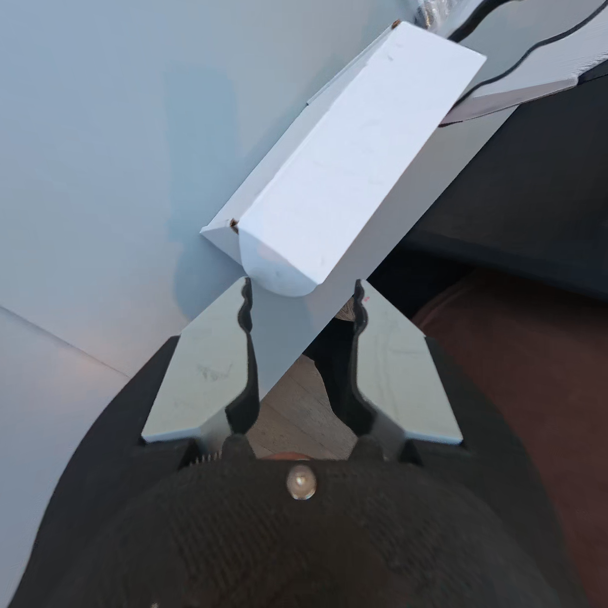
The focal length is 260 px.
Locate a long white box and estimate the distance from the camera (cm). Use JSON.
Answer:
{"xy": [335, 171], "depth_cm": 12.6}

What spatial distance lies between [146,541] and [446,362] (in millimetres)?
84

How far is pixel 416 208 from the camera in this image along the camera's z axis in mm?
329

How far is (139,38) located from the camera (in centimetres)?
16.9

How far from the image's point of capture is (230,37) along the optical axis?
19.3 cm

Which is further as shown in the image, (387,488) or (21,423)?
(21,423)

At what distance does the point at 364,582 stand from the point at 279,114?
0.279m

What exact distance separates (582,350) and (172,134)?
388 mm

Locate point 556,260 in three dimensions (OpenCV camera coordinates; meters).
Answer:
(0.250, -0.043, 0.253)

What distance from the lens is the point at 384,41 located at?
0.137 metres

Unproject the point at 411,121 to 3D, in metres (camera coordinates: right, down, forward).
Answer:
(0.055, -0.094, 0.131)

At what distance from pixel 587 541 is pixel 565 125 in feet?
1.497

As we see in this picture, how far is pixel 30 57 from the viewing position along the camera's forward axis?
14.8 centimetres

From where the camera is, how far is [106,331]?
19.7cm

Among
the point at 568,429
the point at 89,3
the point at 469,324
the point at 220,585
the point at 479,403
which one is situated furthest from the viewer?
the point at 469,324

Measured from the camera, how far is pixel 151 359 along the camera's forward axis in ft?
0.268

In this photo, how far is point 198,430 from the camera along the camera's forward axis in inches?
2.45

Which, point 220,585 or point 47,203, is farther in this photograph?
point 47,203
